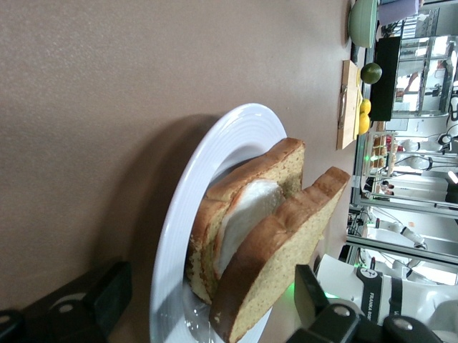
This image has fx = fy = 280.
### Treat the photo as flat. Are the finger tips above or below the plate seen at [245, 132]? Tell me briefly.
The finger tips appear below the plate seen at [245, 132] in the photo.

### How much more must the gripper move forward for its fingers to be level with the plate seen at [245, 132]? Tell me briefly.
About 1.6 in.

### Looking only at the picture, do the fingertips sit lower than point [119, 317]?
No.

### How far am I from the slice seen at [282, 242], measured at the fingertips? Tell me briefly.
Looks like 1.8 in.

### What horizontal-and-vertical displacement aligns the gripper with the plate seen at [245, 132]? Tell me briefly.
Just 0.8 in to the right and 3.5 in up.

